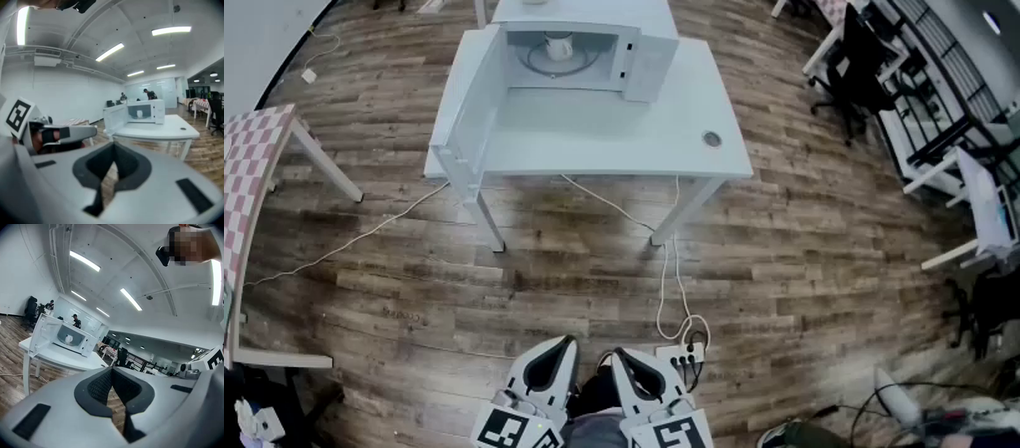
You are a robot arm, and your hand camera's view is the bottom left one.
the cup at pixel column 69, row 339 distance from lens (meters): 0.7
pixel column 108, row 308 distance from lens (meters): 5.6
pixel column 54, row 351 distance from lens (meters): 0.4
